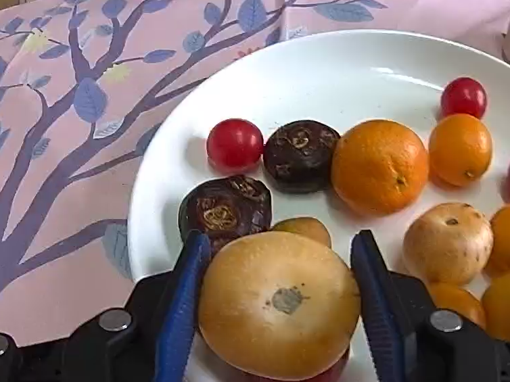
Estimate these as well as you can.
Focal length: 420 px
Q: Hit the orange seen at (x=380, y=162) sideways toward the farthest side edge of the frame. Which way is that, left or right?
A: left
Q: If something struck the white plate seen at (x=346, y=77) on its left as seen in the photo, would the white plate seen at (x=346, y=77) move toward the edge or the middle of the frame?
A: the edge
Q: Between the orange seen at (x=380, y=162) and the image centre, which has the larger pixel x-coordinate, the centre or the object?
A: the object
